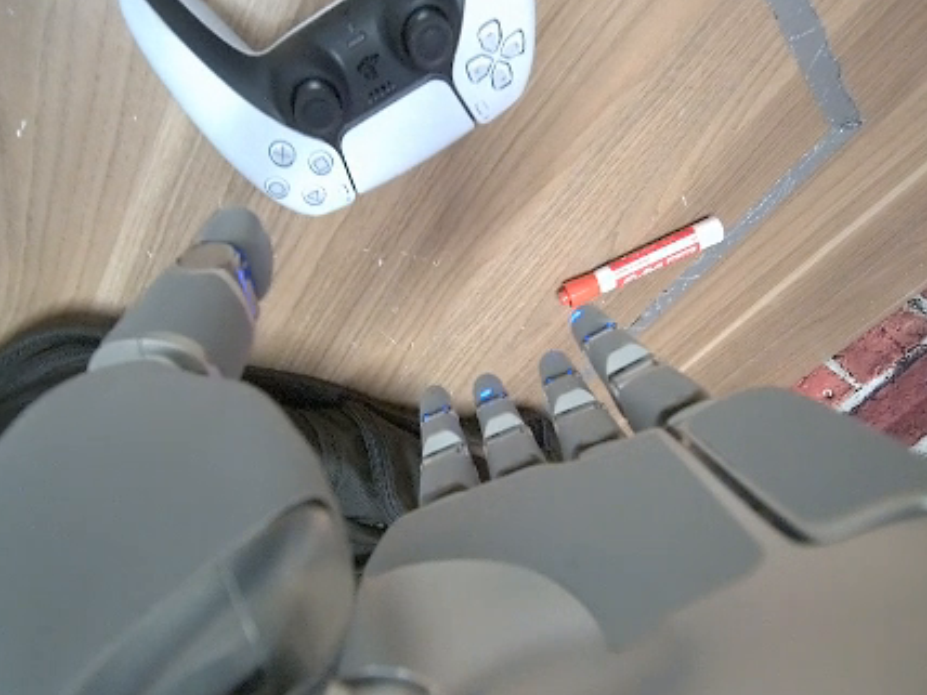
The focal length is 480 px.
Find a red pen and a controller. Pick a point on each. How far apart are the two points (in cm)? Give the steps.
Red pen: at (687, 241), depth ≈ 34.6 cm
Controller: at (325, 111), depth ≈ 19.8 cm
Gap across the image ≈ 22.0 cm
Depth gap = 34.6 - 19.8 = 14.8 cm
Distance = √(gap across the image² + depth gap²) = √(22.0² + 14.8²) = 26.5 cm
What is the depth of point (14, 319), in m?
0.276
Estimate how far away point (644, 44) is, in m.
0.260
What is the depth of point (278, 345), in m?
0.336
